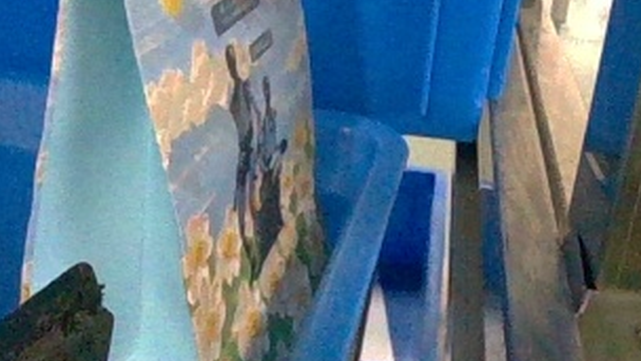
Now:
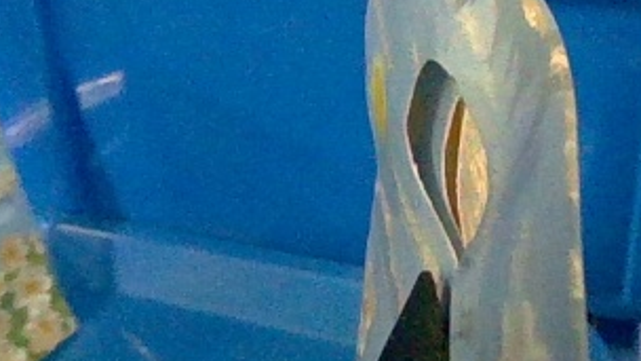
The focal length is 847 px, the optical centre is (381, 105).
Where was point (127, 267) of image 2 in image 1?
out of view
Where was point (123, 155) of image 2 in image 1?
out of view
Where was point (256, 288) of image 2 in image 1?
[37, 114]
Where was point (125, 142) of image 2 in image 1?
out of view
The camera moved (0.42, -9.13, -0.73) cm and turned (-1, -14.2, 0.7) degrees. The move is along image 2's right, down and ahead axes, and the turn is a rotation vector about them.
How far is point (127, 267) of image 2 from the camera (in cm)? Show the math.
Same point in image 1: out of view, so can't triangulate
Depth ≈ 44.3 cm
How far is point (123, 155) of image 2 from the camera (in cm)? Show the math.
Same point in image 1: out of view, so can't triangulate
Depth ≈ 43.7 cm
